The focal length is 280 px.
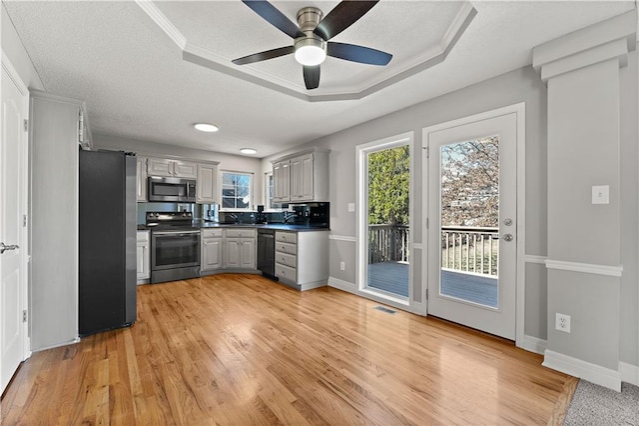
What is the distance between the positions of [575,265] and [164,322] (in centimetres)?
367

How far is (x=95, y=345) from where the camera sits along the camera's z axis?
2.45 meters

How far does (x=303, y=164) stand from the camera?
15.2ft

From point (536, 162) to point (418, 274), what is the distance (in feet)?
5.18

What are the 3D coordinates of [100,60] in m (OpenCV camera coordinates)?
(-1.83, -1.27, 2.36)

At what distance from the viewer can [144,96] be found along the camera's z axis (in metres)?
3.10

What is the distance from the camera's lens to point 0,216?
1.74 m

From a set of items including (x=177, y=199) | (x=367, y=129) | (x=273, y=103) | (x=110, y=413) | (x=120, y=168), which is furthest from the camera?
(x=177, y=199)

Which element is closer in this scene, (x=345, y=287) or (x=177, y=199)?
(x=345, y=287)

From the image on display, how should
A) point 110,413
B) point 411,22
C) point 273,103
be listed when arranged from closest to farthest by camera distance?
point 110,413 < point 411,22 < point 273,103

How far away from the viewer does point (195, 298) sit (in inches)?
149

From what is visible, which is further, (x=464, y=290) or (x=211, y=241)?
(x=211, y=241)

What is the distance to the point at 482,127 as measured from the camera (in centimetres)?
271

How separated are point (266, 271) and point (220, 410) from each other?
3344 millimetres

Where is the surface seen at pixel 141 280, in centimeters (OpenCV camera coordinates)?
(-282, 107, 448)

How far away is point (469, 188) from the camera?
2.83 m

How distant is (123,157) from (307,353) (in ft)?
8.30

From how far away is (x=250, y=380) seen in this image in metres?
1.93

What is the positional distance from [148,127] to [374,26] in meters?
3.63

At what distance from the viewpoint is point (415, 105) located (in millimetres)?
3293

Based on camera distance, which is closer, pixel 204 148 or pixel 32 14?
pixel 32 14

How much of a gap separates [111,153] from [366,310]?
3.18 metres

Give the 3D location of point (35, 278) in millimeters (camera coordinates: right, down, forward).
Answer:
(-2337, 538, 2328)
